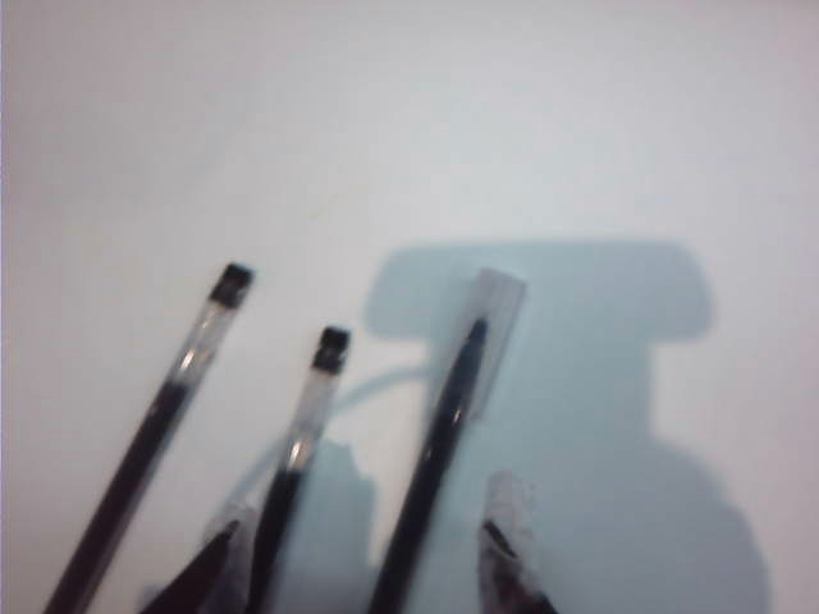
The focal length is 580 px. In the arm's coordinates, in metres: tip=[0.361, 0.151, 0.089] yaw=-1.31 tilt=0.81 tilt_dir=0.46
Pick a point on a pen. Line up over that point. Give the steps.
Pen: pixel (95, 550)
Where the gripper would land: (424, 504)
Offset right in the picture ≈ -0.090 m
Offset up in the picture ≈ -0.015 m
Picture right, in the arm's axes = (cos(yaw), sin(yaw)) = (cos(-1.31), sin(-1.31)) = (0.258, -0.966)
Picture up, in the arm's axes = (-sin(yaw), cos(yaw)) = (0.966, 0.258)
Move = offset right × picture right + offset up × picture up = -0.090 × (0.258, -0.966) + (-0.015) × (0.966, 0.258) = (-0.038, 0.083) m
New position = tip + move = (0.361, 0.151) + (-0.038, 0.083) = (0.323, 0.234) m
Length of the move = √((-0.038)² + 0.083²) = 0.091 m
Lined up before moving (within 0.02 m)? 0.091 ≥ 0.02, so no
